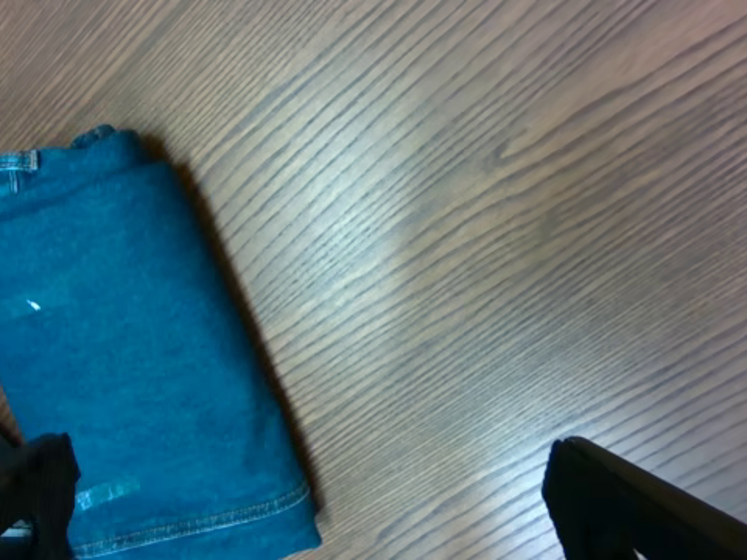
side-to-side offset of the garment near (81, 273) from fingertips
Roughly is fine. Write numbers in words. left by fourteen centimetres
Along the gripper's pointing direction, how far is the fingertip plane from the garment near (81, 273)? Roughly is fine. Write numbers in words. twenty-one centimetres
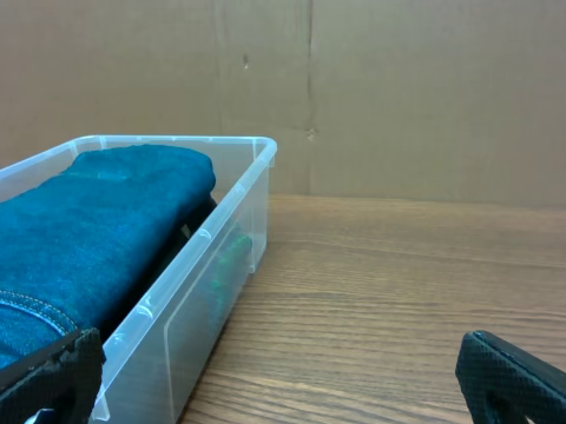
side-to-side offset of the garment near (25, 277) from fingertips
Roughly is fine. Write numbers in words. left by sixteen centimetres
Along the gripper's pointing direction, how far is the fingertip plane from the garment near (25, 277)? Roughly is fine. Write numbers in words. thirteen centimetres
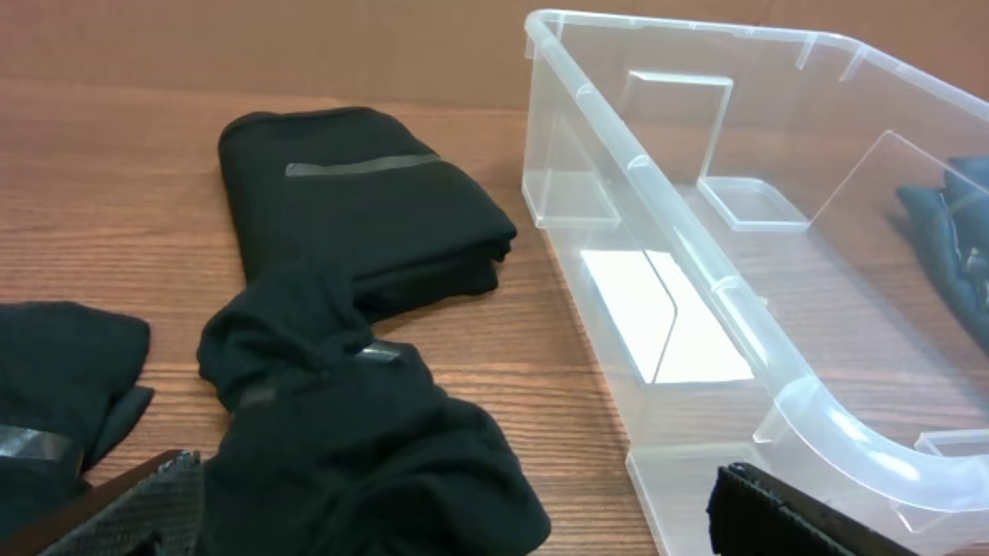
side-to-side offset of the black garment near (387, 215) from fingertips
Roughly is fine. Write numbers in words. left by five centimetres
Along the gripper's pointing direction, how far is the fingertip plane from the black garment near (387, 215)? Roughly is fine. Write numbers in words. twenty-five centimetres
